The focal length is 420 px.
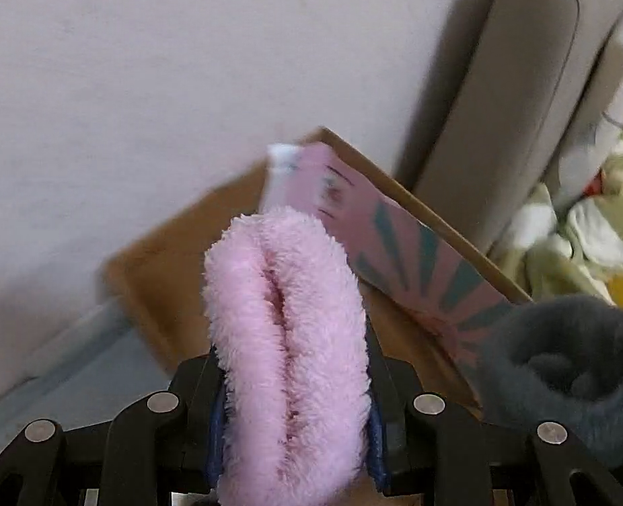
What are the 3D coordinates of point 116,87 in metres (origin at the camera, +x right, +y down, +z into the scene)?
(-0.097, -0.082, 0.180)

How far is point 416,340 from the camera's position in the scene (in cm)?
29.4

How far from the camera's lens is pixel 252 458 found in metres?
0.080

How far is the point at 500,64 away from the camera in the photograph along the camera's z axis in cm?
33.9

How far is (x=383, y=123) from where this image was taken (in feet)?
1.360

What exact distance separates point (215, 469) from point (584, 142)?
0.675 meters

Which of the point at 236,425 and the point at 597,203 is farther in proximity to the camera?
the point at 597,203

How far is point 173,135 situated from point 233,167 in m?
0.067

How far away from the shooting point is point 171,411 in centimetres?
7.6

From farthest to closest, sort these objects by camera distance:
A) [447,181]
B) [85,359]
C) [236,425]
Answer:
[447,181] → [85,359] → [236,425]

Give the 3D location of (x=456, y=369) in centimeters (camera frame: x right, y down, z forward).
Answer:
(10.6, 8.5, 28.2)

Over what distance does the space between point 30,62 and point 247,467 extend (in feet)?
0.577

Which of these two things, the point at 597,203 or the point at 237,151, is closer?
the point at 237,151

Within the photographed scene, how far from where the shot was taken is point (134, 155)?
21.9 cm

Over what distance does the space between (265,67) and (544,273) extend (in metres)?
0.441

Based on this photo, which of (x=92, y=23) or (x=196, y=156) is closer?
(x=92, y=23)

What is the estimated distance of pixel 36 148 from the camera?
6.54 inches

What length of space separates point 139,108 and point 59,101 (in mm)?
48

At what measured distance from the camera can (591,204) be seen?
1.794ft

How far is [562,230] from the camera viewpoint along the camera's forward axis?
0.551m

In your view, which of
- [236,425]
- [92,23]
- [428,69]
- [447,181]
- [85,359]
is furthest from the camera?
[447,181]

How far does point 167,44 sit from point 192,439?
0.187 m

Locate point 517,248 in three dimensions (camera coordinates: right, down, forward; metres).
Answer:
(0.292, -0.004, 0.539)
